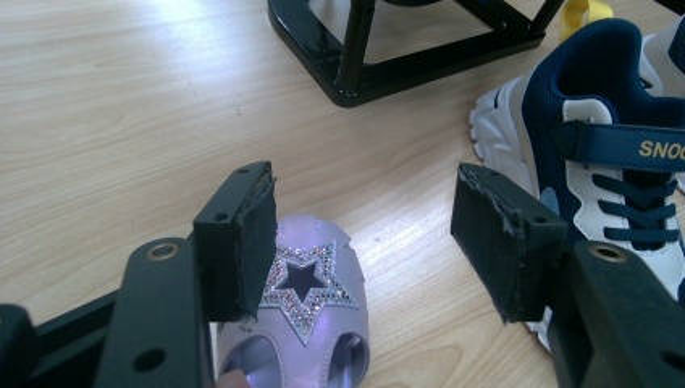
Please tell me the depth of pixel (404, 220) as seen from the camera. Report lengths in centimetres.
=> 23.0cm
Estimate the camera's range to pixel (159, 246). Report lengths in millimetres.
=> 74mm
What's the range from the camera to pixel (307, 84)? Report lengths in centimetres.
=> 29.0cm
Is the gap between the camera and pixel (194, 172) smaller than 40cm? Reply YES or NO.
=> YES
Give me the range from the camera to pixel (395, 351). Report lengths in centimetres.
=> 18.4cm
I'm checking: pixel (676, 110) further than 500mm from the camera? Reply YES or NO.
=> NO
